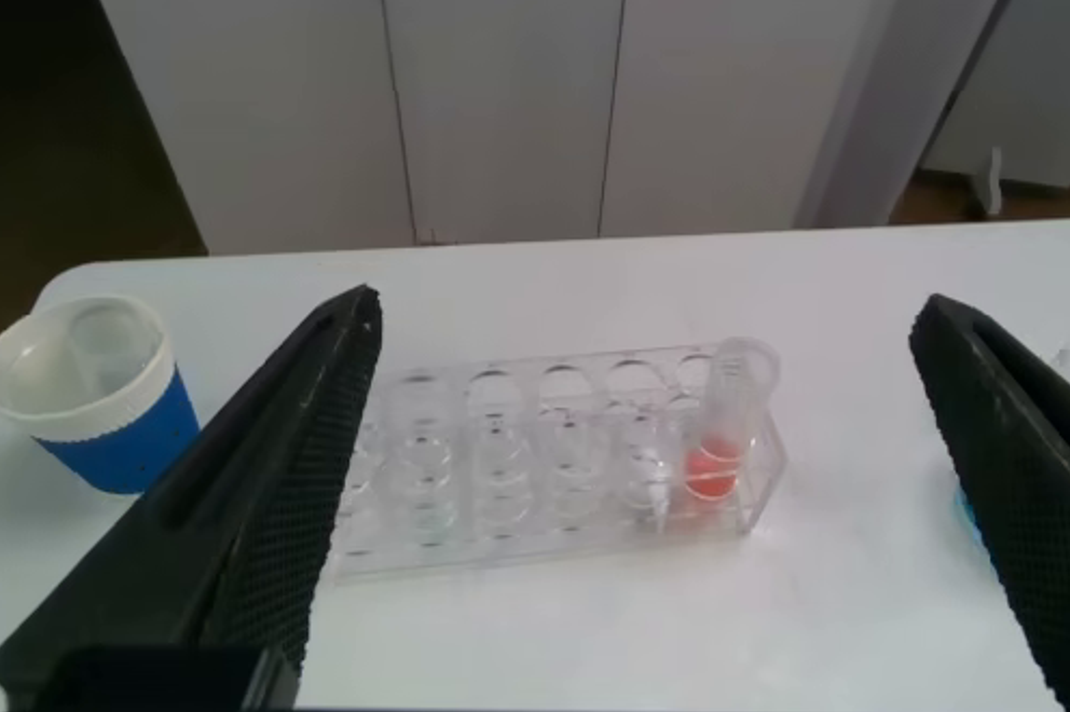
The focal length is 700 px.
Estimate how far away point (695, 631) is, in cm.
34.9
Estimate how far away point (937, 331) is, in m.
0.114
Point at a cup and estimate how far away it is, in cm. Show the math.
Location: (78, 374)
Edge pixels: (47, 449), (152, 312)
Apparent span = sqrt((152 - 47)^2 + (449 - 312)^2) = 173 px
Physical span: about 7.6 cm
Distance from the camera = focal length * physical span / apparent span = 700 * 7.6 / 173 = 30.8 cm
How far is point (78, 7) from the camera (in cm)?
233.9
